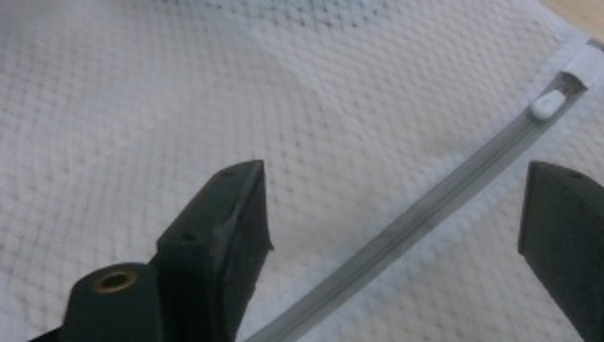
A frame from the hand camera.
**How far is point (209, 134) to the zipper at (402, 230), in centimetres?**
9.7 centimetres

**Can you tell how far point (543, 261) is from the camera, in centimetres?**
9.0 centimetres

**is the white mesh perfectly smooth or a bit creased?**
it's a bit creased, with some soft folds in it.

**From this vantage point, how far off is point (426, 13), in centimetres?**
23.7 centimetres

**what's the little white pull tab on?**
on the grey zipper

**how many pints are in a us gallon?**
there are 8 us pints in a us gallon.

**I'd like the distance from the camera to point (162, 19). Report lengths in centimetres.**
24.5 centimetres

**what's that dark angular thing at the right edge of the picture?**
it looks like one of the gripper's jaws.

